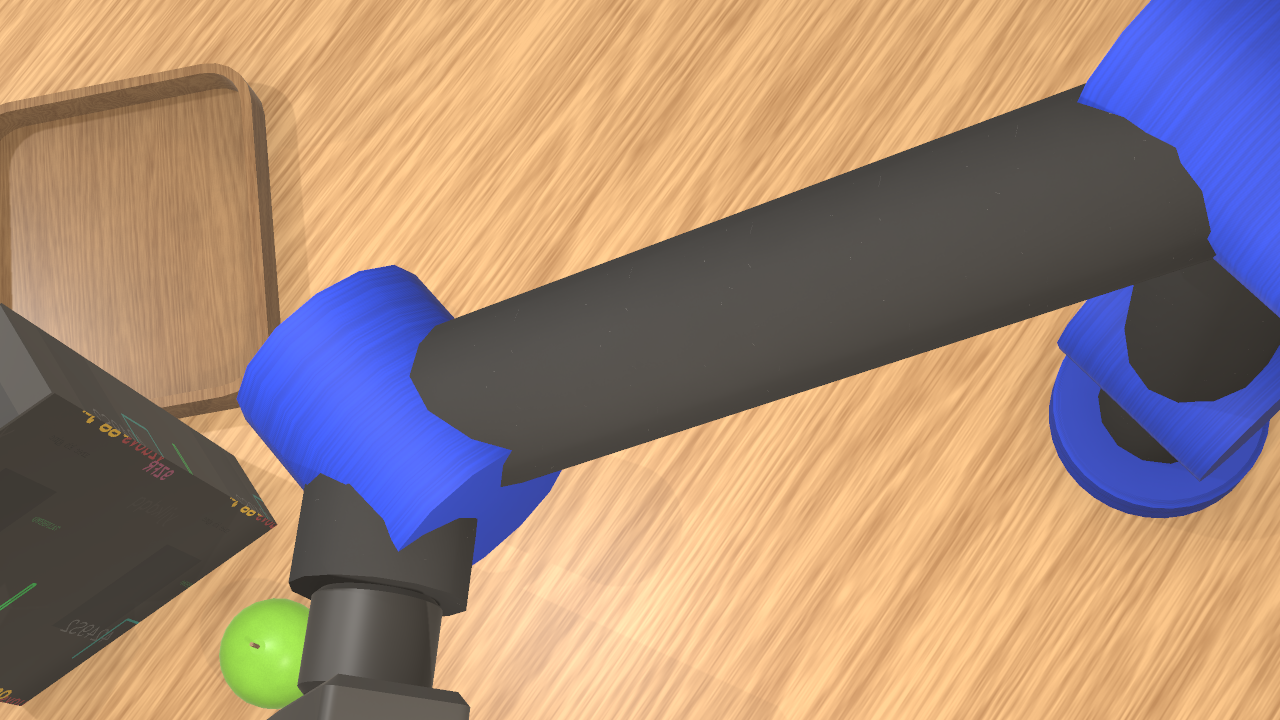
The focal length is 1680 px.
the spot at pixel (1178, 18) camera distance (centimeters) ... 53.4
closest between the spot at pixel (131, 272) and the spot at pixel (499, 445) ... spot at pixel (499, 445)
the spot at pixel (733, 139) or the spot at pixel (1079, 313) in front ... spot at pixel (1079, 313)
